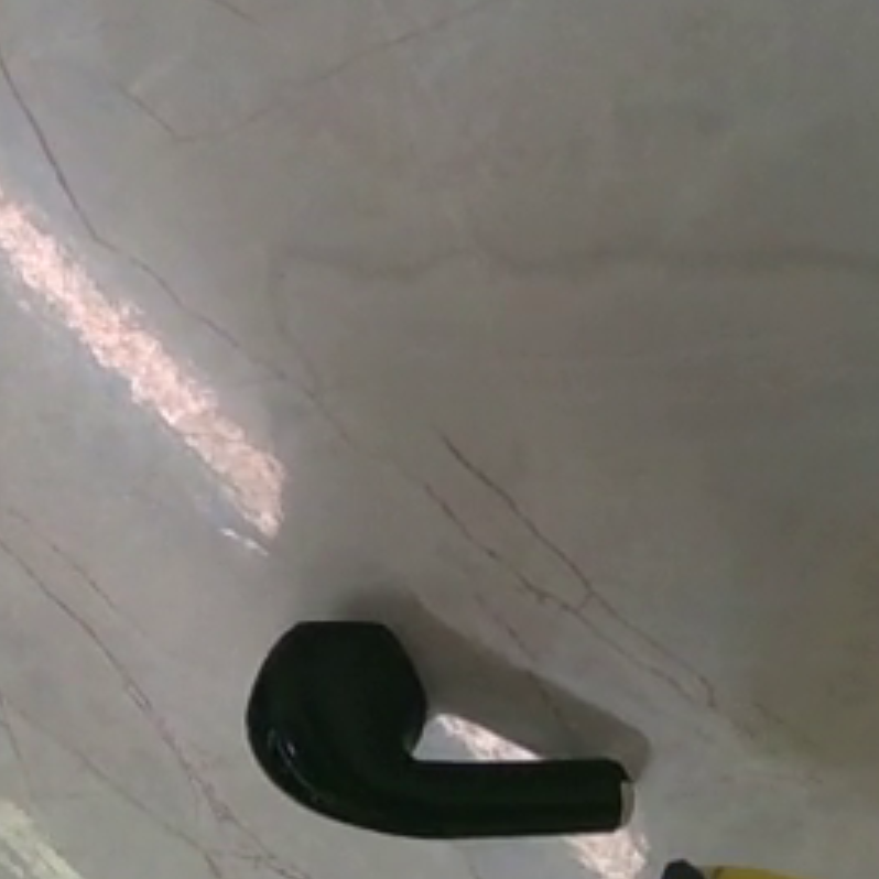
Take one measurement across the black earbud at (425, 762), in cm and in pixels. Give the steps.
Physical size ≈ 2.8 cm
Opposite edges: (261, 667), (549, 835)
Size in the image = sqrt((549 - 261)^2 + (835 - 667)^2) = 333 px
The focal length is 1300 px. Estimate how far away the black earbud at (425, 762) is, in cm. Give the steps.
Depth = focal length * physical size / size in the image = 1300 * 2.8 / 333 = 10.9 cm
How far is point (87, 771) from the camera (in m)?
0.133
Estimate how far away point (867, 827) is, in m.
0.105
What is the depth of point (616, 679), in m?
0.110
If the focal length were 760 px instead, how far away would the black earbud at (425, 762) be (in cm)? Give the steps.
Depth = focal length * physical size / size in the image = 760 * 2.8 / 333 = 6.4 cm
